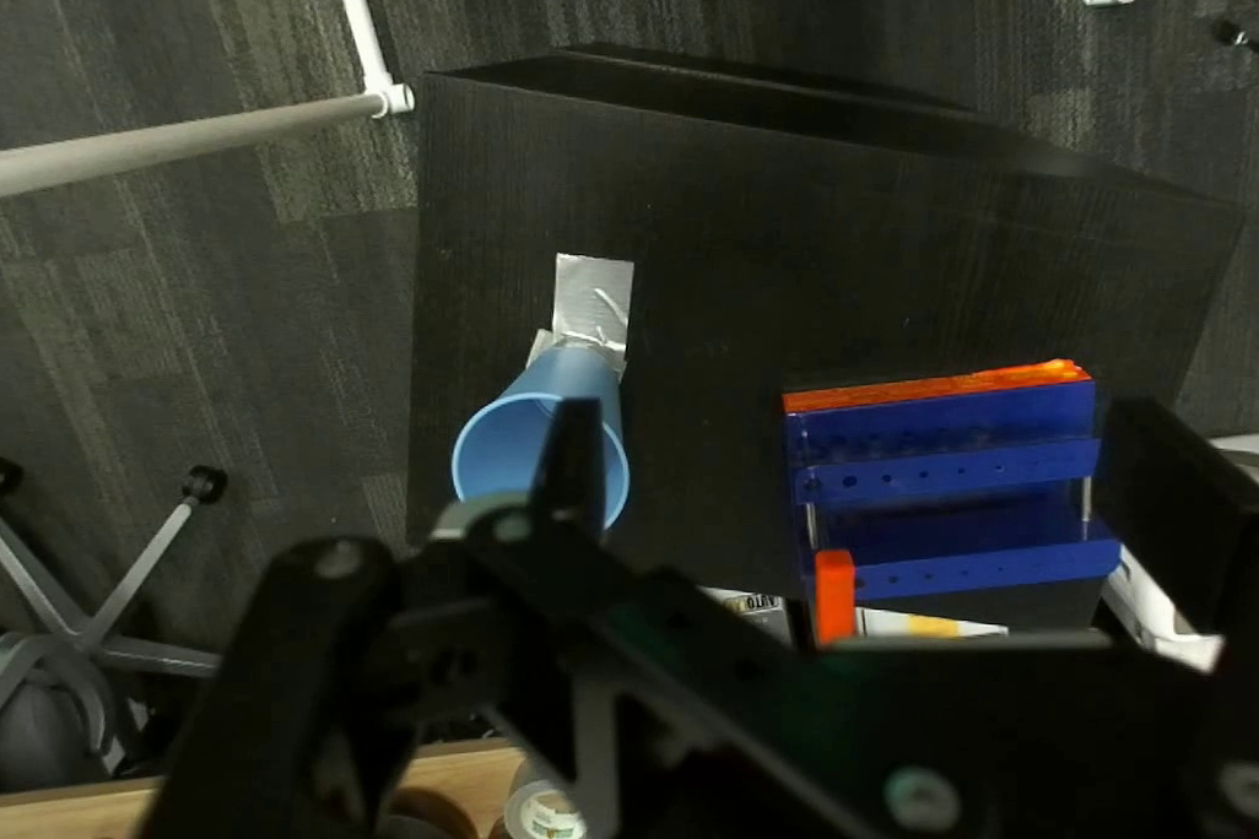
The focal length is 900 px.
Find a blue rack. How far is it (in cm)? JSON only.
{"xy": [940, 478], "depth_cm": 56.0}
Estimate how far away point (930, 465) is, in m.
0.558
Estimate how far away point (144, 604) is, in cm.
181.0
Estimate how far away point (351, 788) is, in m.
0.079
